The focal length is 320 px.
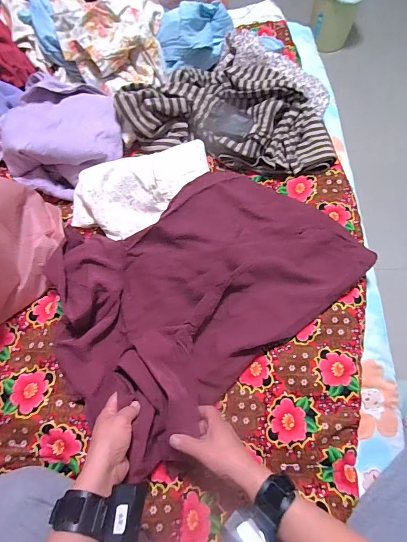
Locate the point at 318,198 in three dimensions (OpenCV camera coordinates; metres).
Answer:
(0.235, -0.149, 0.659)

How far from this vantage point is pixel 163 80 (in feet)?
2.363

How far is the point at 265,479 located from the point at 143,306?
1.021 ft

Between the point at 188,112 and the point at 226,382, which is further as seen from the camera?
the point at 188,112

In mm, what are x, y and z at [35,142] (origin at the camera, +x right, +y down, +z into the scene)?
(-305, -234, 584)

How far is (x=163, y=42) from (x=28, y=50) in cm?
30.2

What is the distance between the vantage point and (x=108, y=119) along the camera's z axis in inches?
26.01

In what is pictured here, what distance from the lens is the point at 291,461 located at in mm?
496

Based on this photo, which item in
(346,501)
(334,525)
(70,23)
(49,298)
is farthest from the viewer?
(70,23)

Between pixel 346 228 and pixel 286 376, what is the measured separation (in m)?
0.308

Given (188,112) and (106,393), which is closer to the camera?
(106,393)

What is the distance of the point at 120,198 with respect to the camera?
2.006 feet

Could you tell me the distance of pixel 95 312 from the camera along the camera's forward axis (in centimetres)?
53.7

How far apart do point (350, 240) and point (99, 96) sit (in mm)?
602

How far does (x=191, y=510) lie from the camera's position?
481 mm

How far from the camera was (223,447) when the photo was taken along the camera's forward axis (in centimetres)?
43.7

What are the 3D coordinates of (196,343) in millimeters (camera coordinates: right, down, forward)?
(-13, 124, 549)

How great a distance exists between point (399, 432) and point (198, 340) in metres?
0.372

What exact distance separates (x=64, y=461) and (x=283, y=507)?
12.30 inches

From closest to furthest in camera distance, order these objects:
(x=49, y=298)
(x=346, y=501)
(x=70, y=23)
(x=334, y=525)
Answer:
1. (x=334, y=525)
2. (x=346, y=501)
3. (x=49, y=298)
4. (x=70, y=23)

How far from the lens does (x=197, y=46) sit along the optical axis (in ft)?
2.376

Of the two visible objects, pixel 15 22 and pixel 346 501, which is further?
pixel 15 22

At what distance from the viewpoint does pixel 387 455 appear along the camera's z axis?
0.520m
